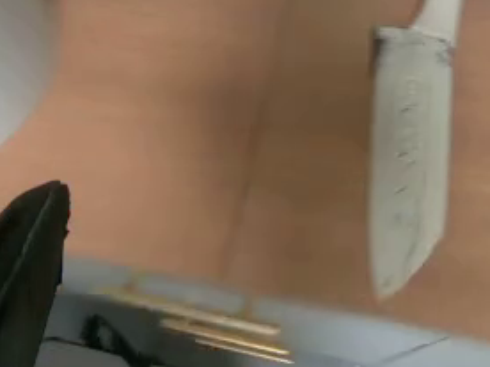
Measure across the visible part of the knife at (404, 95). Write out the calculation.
True size ≈ 4.7 cm
Endpoints: (373, 92), (451, 100)
Apparent size = sqrt((451 - 373)^2 + (100 - 92)^2) = 78 px
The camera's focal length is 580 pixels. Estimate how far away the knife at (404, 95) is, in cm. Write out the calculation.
Depth = focal length * true size / apparent size = 580 * 4.7 / 78 = 34.9 cm
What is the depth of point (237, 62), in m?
0.381
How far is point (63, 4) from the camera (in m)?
0.406
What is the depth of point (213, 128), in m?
0.368
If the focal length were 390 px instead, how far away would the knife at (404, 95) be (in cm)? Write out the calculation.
Depth = focal length * true size / apparent size = 390 * 4.7 / 78 = 23.5 cm
